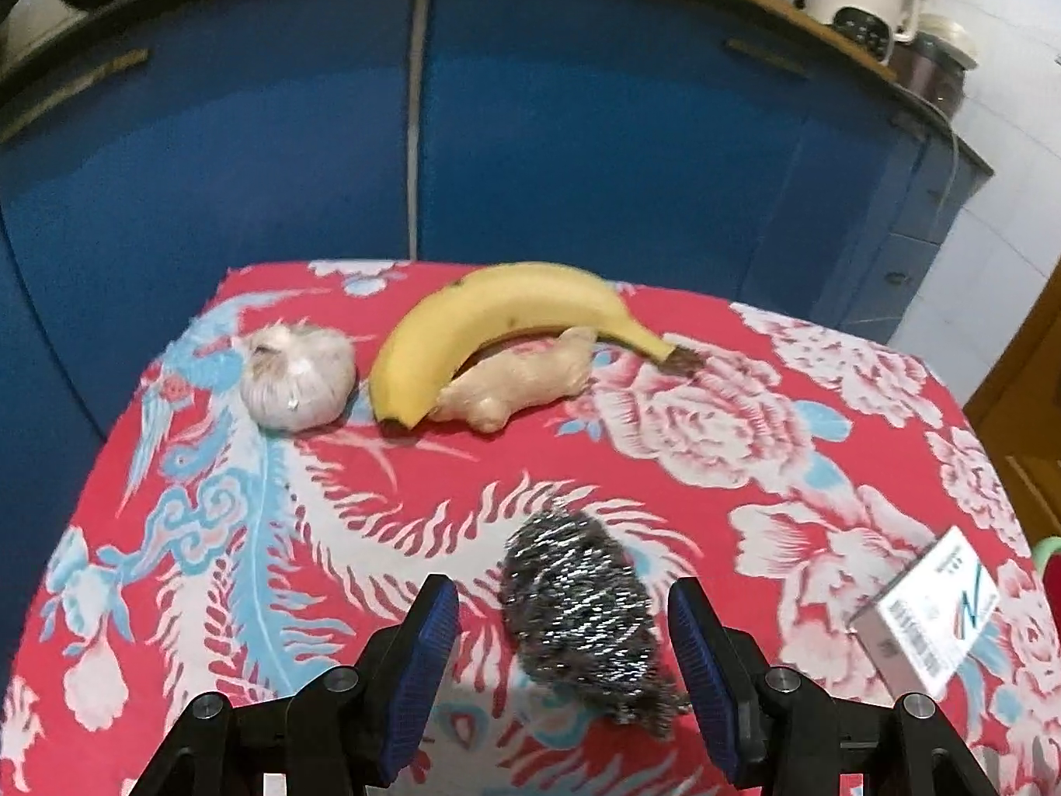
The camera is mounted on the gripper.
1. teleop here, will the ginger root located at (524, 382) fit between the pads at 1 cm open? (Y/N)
N.
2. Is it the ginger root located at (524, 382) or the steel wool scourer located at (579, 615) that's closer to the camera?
The steel wool scourer.
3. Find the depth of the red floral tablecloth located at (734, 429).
About 22.7 cm.
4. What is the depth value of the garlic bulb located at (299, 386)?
About 16.8 cm.
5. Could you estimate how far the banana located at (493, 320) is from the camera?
About 22.0 cm.
